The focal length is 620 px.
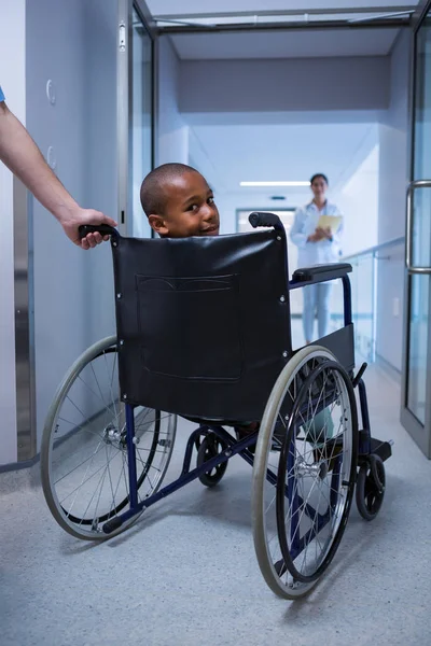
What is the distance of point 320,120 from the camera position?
4781mm

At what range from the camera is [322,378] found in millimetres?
1292

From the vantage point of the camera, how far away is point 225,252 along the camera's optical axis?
1145 mm

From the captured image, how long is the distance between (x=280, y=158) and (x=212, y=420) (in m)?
7.50

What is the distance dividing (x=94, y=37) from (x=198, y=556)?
6.47ft

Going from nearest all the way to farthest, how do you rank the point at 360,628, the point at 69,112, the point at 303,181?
the point at 360,628, the point at 69,112, the point at 303,181

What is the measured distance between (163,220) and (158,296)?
23 centimetres

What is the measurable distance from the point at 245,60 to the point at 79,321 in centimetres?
292

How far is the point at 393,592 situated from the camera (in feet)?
3.87

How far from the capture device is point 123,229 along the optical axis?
212cm

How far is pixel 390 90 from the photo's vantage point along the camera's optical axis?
14.3 ft

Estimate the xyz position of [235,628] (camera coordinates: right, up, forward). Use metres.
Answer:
(0.03, -0.52, 1.05)

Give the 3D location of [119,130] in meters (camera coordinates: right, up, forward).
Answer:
(-0.33, 0.66, 2.11)

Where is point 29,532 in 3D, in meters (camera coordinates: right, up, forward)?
(-0.44, -0.50, 1.48)

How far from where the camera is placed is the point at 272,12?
2.81 metres

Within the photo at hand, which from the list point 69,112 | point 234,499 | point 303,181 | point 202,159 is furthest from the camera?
point 303,181

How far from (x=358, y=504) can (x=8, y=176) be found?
124cm

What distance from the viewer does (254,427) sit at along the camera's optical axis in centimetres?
146

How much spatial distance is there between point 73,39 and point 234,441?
153 centimetres

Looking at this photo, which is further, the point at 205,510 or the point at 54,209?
the point at 205,510

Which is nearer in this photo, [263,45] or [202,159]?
[263,45]

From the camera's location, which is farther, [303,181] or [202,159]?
[303,181]

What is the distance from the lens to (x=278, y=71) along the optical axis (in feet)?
14.4
